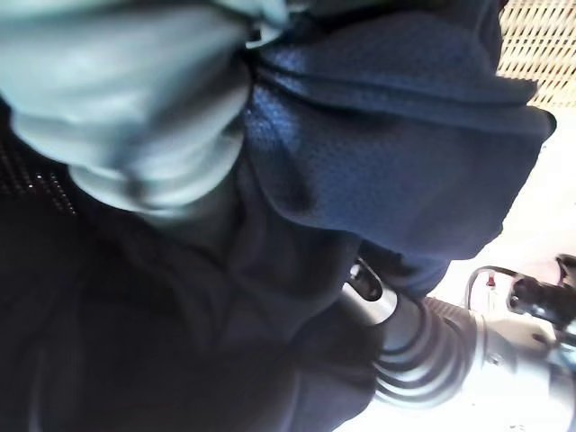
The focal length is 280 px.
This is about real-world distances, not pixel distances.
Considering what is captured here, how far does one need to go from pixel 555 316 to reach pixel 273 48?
28.0cm

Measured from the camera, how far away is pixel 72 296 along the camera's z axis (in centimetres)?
9.6

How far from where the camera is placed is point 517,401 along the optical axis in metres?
0.183

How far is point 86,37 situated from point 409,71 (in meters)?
0.063

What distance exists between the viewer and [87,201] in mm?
114

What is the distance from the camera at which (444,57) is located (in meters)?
0.063

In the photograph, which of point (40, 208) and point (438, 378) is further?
point (438, 378)

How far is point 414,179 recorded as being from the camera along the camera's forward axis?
7.3 cm

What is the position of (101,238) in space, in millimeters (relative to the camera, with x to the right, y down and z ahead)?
(-67, 3, 110)

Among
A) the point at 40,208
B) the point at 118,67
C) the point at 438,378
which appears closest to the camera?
the point at 118,67

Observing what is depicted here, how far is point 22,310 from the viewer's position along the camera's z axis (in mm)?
93

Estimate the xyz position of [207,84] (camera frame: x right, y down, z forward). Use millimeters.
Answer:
(-15, -32, 62)

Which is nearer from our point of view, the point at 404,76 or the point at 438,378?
the point at 404,76

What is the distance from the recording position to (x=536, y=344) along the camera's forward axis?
0.190m

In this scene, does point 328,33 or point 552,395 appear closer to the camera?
point 328,33

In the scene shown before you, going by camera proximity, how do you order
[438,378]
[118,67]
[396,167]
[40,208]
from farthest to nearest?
[438,378]
[40,208]
[396,167]
[118,67]

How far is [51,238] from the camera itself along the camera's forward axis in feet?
0.354

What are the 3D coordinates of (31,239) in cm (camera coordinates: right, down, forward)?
(-9.1, 0.4, 10.6)

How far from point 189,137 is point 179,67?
0.050 ft

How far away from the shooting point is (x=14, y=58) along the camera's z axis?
0.160ft

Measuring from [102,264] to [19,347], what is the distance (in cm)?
3.4

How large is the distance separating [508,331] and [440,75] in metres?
0.208
